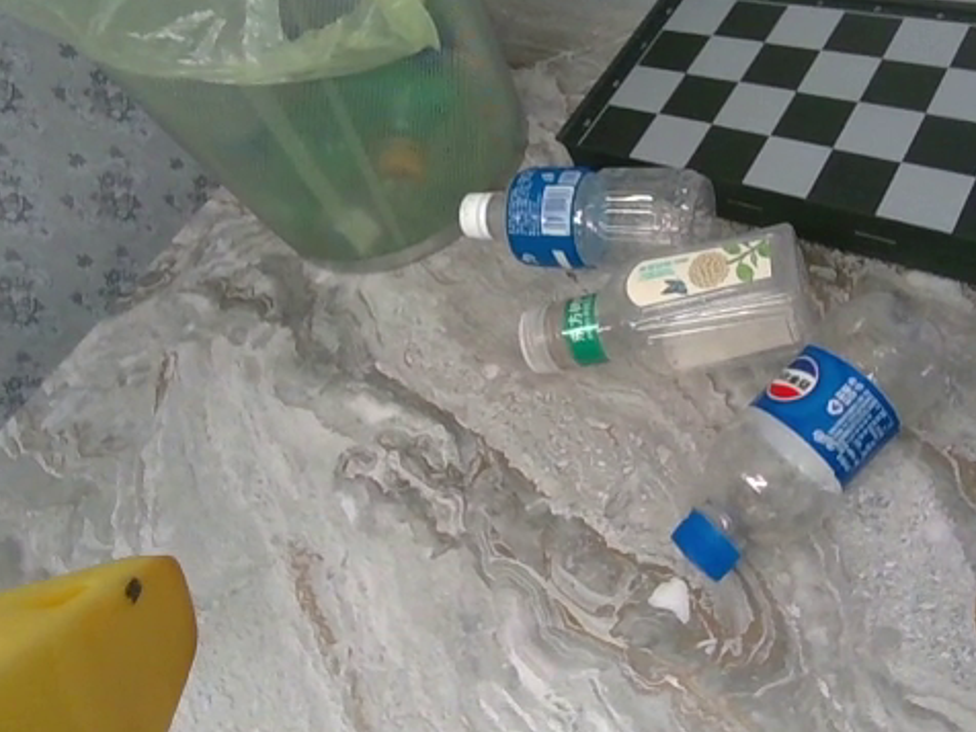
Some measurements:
Input: If the photo were rotated a quarter turn clockwise, would the pale-label bottle at (677, 302) end up nearer the bottom or top?
Output: bottom
Input: If this photo were cut into a left photo and a right photo, which one, left or right, would the checkerboard at (923, 122) mostly fit into?
Output: right
